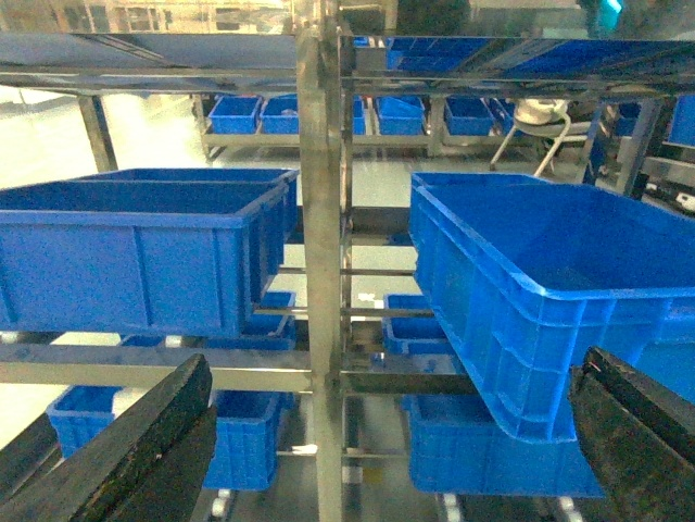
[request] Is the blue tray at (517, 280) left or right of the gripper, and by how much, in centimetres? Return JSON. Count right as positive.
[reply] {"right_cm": 12.8}
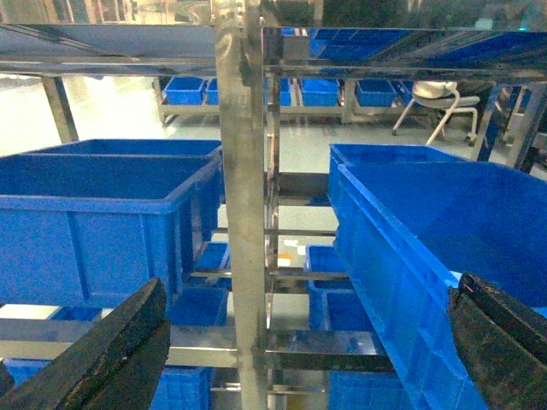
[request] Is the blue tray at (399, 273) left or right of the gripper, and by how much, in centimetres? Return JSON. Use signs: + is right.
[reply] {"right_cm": 12.5}
